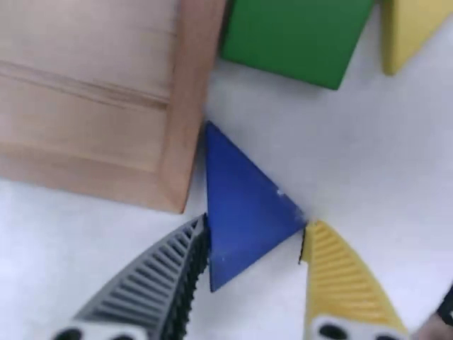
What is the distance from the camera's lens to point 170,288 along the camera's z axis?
88 mm

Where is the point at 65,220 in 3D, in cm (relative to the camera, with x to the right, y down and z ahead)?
(-6.1, 1.9, 12.1)

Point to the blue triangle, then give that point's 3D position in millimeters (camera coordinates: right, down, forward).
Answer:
[241,198], at (5, 10, 111)

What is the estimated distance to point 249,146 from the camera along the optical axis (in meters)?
0.11

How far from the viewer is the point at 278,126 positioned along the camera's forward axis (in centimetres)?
10.5

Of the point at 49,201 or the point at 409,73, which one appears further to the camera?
the point at 49,201

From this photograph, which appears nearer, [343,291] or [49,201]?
[343,291]

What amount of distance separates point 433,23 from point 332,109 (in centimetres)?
3.5

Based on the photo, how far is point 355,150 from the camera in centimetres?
10.8

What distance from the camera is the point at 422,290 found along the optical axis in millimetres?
132

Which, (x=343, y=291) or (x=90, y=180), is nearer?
(x=343, y=291)

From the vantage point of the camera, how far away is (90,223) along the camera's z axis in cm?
12.2

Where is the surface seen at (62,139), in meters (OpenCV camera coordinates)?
(-0.056, -0.011, 0.110)

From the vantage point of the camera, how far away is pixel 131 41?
0.317ft

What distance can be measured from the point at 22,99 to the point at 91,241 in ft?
0.19

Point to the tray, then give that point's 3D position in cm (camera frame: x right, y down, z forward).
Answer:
(191, 106), at (-1.1, -2.0, 10.2)

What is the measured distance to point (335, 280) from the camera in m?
0.09

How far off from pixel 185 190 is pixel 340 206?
0.185ft

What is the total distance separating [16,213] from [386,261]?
14.3cm
